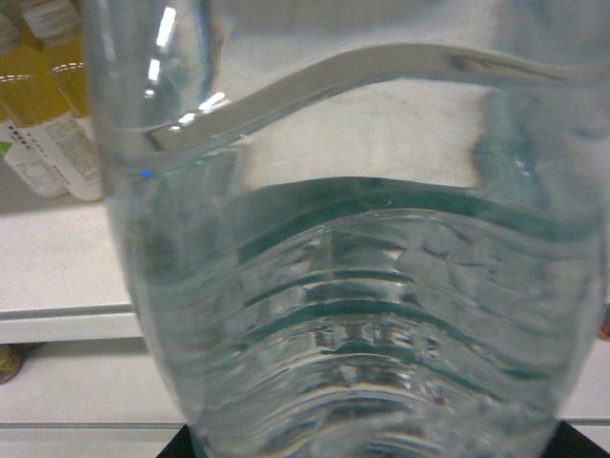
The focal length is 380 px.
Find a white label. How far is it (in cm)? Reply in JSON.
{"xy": [60, 140], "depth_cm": 37.3}
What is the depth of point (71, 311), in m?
0.34
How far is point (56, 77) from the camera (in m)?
0.34
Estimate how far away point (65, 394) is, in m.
0.61
